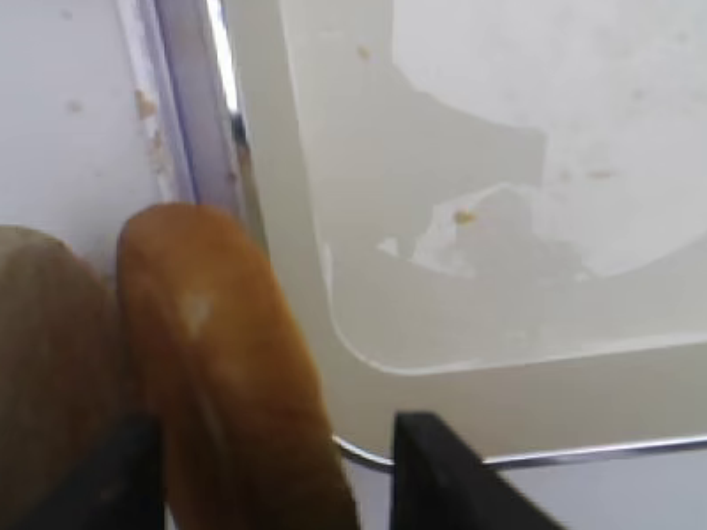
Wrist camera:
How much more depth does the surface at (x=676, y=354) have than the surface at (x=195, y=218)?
The surface at (x=676, y=354) sits 2.5 in further back.

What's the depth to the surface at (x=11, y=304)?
5.2 in from the camera.

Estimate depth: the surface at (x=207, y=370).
Roughly 4.6 in from the viewpoint.

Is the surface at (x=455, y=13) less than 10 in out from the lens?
Yes

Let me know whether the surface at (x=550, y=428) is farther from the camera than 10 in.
No

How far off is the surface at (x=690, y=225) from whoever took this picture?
It's 7.4 in away.

